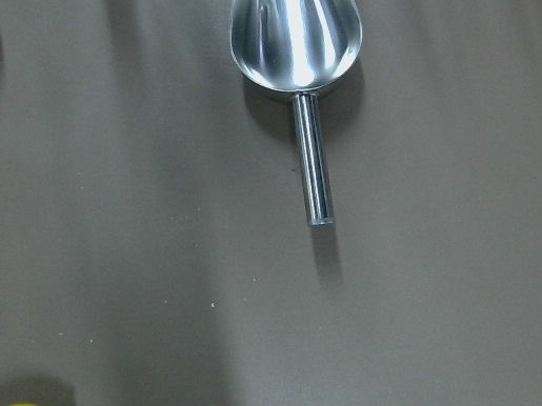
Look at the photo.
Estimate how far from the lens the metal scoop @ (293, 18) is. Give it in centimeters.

around 36.2 centimeters

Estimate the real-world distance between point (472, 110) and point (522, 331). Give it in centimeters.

around 17.1 centimeters

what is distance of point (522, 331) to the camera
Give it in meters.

around 0.366 meters

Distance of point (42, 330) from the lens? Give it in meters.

around 0.375 meters

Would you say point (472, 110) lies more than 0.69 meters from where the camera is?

no

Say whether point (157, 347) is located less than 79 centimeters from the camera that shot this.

yes

